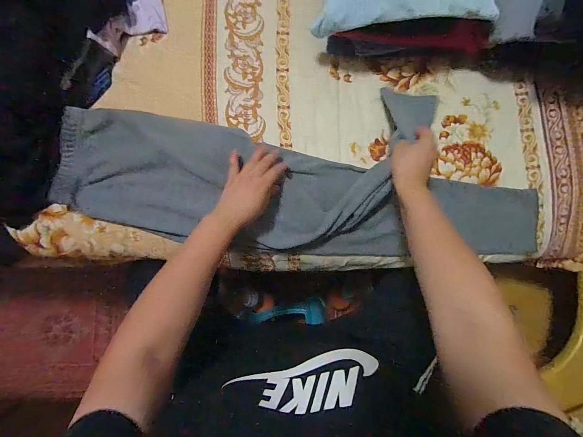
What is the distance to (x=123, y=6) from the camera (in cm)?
53.3

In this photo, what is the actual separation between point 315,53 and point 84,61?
1.418ft

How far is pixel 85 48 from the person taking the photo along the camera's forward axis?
50.1cm

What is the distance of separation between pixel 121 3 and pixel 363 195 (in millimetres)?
591

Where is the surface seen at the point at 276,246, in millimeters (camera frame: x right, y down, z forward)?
(-26, 51, 497)

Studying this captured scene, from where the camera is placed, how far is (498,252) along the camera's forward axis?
52.6 cm

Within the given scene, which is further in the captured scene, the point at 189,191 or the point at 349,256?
the point at 349,256

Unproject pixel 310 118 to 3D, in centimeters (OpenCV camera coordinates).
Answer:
(3.8, -19.6, 54.0)

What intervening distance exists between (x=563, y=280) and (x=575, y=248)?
21.5 centimetres

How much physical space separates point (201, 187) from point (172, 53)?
282 mm

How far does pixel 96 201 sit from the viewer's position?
502 millimetres

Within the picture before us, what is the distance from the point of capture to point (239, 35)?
1.764 ft

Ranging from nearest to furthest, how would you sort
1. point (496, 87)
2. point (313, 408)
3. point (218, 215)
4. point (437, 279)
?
1. point (313, 408)
2. point (437, 279)
3. point (218, 215)
4. point (496, 87)

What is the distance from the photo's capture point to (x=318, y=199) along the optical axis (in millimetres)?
505

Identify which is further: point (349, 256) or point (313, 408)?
point (349, 256)

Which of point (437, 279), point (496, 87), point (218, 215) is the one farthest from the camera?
point (496, 87)

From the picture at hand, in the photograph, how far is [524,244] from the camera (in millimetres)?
519

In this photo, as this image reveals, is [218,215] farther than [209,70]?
No

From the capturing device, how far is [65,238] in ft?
1.657

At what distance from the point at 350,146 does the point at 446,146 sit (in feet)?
0.597

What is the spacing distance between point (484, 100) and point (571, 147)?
182 millimetres

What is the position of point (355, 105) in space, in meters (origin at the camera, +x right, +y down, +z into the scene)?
(0.127, -0.225, 0.547)

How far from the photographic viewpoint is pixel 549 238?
524mm
